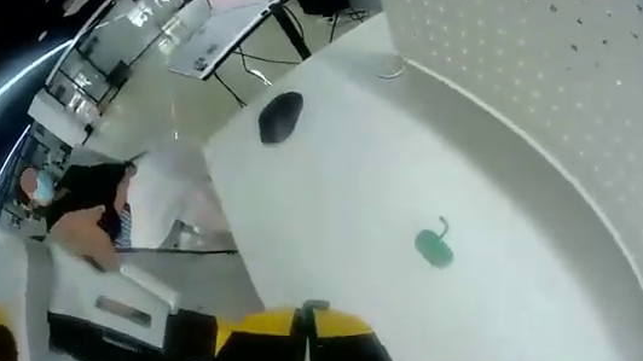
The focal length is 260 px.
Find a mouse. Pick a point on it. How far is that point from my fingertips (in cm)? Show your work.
Where the fingertips would meet: at (322, 292), depth ~ 12.8 cm
Mouse: at (277, 121), depth ~ 39.4 cm
Forward = object depth - fingertip depth = 39.4 - 12.8 = 26.6 cm
Right of the fingertips ~ -4.9 cm
Down from the fingertips ~ -16.0 cm
Distance = sqrt(forward**2 + right**2 + down**2) = sqrt(26.6**2 + (-4.9)**2 + (-16.0)**2) = 31.4 cm
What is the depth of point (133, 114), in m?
3.359
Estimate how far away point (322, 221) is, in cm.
30.3
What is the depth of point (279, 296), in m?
0.282
